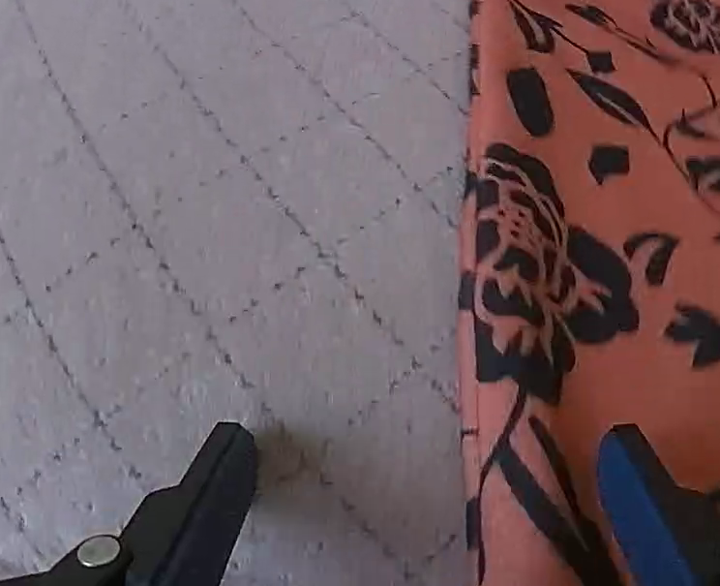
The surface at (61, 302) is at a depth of 14 cm.
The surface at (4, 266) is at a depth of 14 cm.
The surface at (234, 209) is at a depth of 16 cm.
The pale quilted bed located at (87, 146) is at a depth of 16 cm.
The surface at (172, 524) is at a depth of 8 cm.
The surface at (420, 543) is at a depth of 12 cm.
